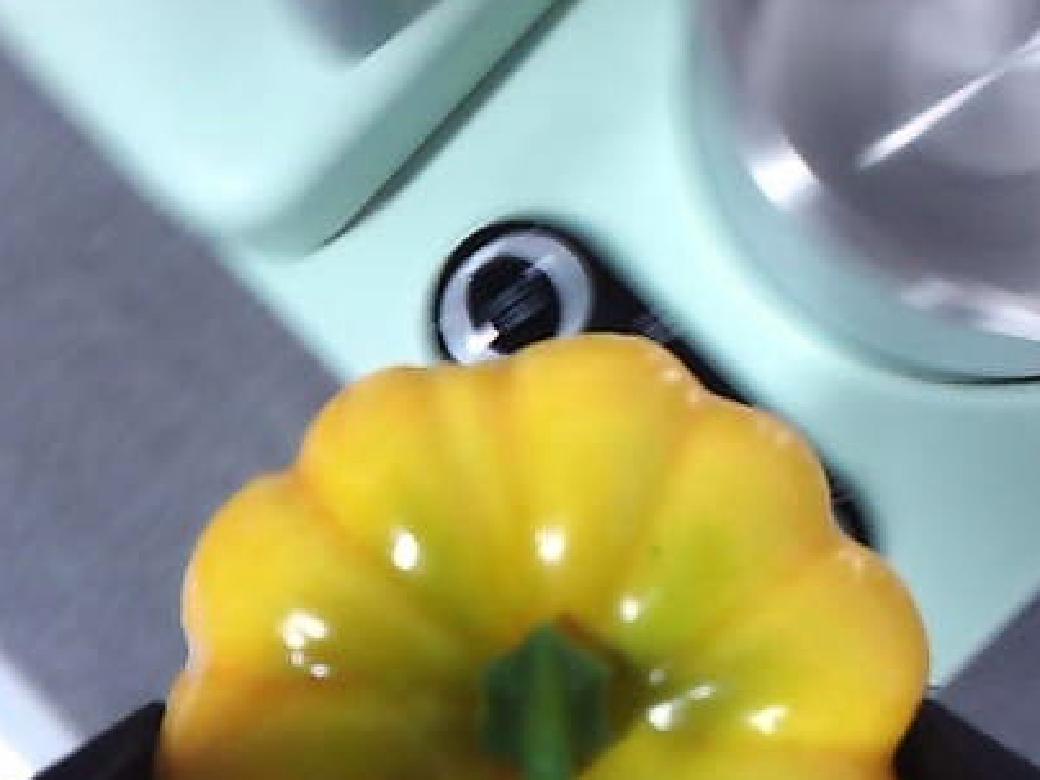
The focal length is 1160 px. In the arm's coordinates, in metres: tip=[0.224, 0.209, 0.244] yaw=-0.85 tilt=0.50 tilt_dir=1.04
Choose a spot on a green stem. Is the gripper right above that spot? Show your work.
Green stem: at (549, 729)
Spot straight below the gripper: (539, 738)
Offset right in the picture ≈ 0.005 m
Offset up in the picture ≈ 0.004 m
Picture right, in the arm's axes = (cos(yaw), sin(yaw)) = (cos(-0.85), sin(-0.85)) = (0.660, -0.751)
Picture up, in the arm's axes = (-sin(yaw), cos(yaw)) = (0.751, 0.660)
Move = offset right × picture right + offset up × picture up = 0.005 × (0.660, -0.751) + 0.004 × (0.751, 0.660) = (0.006, -0.001) m
Target = tip + move = (0.224, 0.209) + (0.006, -0.001) = (0.230, 0.208) m
Distance to move = √(0.006² + (-0.001)²) = 0.006 m
Lined up (within 0.02 m)? 0.006 < 0.02, so yes
